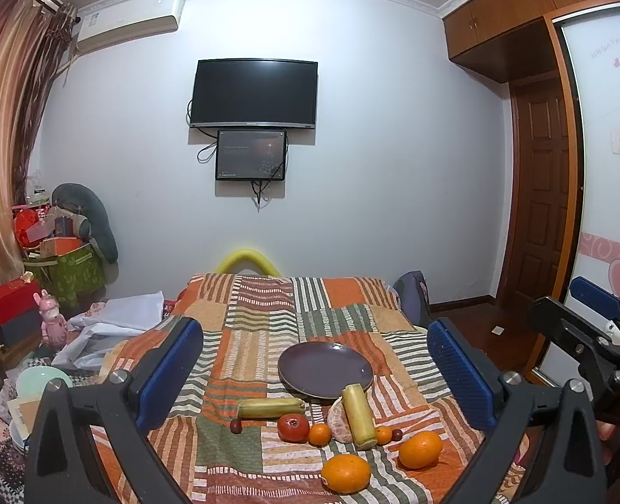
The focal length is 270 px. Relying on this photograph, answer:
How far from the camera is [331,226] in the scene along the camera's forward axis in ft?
5.443

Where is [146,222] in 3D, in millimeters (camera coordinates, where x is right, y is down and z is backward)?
(-1009, -175, -1439)

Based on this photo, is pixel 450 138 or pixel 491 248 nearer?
pixel 450 138

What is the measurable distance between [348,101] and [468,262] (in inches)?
61.33

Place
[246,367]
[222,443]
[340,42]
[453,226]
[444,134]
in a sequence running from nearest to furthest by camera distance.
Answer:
[222,443]
[246,367]
[340,42]
[444,134]
[453,226]

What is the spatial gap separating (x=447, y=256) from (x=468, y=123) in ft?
3.504

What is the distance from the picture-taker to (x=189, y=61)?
1.240m

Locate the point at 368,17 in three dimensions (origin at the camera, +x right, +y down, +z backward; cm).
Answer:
(40.2, -165.0, -132.9)

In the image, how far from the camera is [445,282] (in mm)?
1949

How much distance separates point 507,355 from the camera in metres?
1.322

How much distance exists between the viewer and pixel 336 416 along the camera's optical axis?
373 millimetres

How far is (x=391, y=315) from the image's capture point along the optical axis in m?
0.776

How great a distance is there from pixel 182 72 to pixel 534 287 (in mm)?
2936

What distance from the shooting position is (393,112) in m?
1.542

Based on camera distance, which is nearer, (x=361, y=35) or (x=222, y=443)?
(x=222, y=443)

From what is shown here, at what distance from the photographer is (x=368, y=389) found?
1.520ft

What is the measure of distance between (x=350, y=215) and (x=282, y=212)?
1.389 ft

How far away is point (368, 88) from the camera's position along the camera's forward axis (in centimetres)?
147.6

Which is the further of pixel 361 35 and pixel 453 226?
pixel 453 226

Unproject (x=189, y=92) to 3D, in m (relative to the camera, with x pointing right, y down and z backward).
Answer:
(-0.736, -0.952, -1.298)

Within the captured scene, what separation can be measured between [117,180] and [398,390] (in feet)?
5.856

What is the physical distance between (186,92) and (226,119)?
0.357 m

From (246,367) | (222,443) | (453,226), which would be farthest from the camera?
(453,226)
